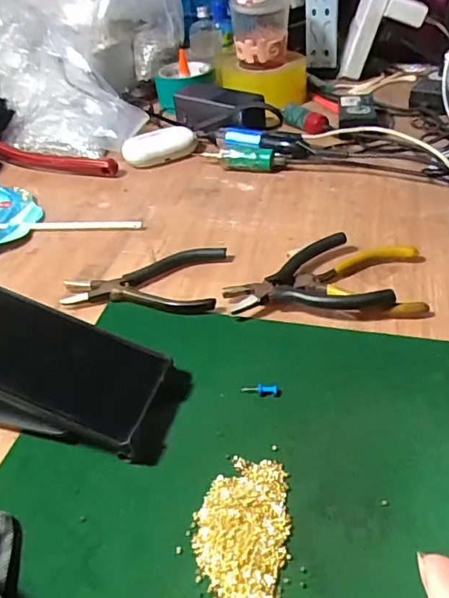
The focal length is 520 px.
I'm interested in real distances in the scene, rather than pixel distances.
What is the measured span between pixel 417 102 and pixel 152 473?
60.7 cm

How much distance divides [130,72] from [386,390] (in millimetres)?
693

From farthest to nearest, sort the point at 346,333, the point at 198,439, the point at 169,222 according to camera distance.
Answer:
1. the point at 169,222
2. the point at 346,333
3. the point at 198,439

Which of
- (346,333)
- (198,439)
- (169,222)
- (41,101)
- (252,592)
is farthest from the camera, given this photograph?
(41,101)

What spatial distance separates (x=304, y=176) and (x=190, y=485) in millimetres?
387

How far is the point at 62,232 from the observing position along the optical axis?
0.55 meters

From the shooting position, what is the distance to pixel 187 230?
0.53 meters

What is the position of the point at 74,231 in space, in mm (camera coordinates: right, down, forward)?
(-158, -71, 545)

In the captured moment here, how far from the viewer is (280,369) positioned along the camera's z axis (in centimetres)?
37.7

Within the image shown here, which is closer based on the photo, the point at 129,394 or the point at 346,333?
the point at 129,394

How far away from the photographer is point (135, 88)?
0.81m

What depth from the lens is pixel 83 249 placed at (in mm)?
527

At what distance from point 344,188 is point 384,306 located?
208 mm

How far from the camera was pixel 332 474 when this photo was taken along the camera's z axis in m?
0.31

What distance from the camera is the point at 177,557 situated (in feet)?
0.94

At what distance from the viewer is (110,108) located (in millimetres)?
680

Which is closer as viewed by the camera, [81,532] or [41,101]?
[81,532]

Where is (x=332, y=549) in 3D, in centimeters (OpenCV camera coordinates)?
(5.8, 13.4, 28.2)

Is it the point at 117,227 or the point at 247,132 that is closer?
the point at 117,227

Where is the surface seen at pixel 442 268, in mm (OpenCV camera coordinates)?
(190, -27, 448)

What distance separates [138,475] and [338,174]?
1.318 ft

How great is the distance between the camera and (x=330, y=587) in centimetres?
26.8

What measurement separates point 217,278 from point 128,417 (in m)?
0.17
